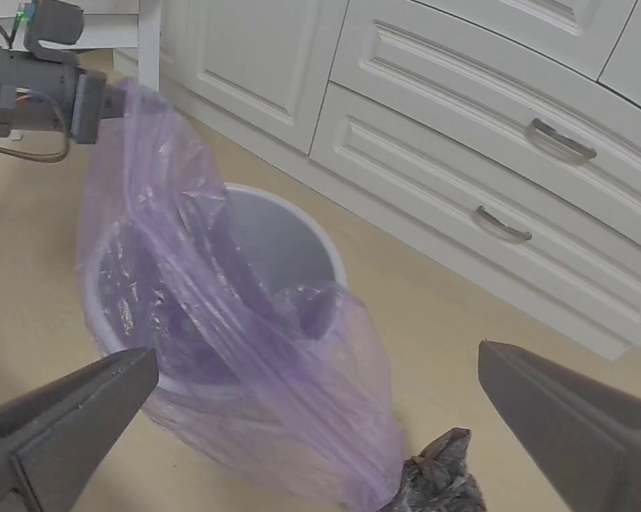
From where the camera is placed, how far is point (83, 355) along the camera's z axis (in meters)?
0.428

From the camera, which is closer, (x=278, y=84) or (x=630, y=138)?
(x=630, y=138)

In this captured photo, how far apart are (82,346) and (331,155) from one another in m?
0.550

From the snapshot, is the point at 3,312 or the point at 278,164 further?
the point at 278,164

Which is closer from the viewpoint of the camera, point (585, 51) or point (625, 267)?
point (585, 51)

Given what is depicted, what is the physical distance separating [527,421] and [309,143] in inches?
26.79

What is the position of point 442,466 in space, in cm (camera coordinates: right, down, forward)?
(11.8, 21.1, 32.0)

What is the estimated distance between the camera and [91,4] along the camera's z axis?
0.271 m

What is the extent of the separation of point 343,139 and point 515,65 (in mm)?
339

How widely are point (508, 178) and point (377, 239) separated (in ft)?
0.955

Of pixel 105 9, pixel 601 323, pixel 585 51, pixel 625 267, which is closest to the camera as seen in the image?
pixel 105 9

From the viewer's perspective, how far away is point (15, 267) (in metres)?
0.461

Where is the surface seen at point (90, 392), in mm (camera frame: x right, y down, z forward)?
(-48, 31, 66)

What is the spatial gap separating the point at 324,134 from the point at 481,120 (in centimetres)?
30.3

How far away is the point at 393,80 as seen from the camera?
522 mm

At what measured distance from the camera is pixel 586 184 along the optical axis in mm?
457

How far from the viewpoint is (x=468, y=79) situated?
1.501ft

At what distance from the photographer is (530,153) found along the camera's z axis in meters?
0.478

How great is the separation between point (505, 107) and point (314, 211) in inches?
16.70

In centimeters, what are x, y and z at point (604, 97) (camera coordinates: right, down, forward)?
(40.1, -19.7, 37.1)

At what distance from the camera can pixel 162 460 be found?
38.3cm

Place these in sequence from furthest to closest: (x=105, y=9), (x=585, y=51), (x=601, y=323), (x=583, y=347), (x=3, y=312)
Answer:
(x=583, y=347) → (x=601, y=323) → (x=3, y=312) → (x=585, y=51) → (x=105, y=9)

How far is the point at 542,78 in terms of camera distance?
403mm
